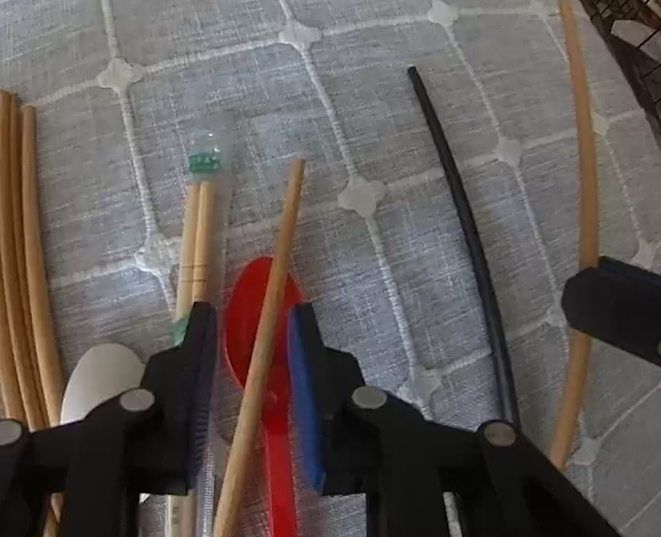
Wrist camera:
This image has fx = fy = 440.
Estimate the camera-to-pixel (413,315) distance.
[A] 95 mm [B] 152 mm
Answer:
B
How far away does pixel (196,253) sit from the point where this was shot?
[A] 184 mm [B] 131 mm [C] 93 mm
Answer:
B
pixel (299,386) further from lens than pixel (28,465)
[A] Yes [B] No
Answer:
A
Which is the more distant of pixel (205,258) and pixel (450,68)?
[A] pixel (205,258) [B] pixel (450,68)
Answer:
B
